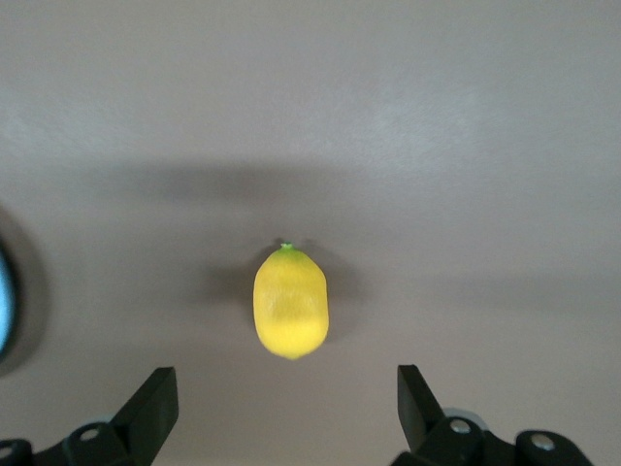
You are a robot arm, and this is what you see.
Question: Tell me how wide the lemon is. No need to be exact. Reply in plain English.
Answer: Something like 6 cm.

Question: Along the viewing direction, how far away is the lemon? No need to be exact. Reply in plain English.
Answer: Maybe 28 cm.

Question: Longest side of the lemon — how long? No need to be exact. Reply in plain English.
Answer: 9 cm.

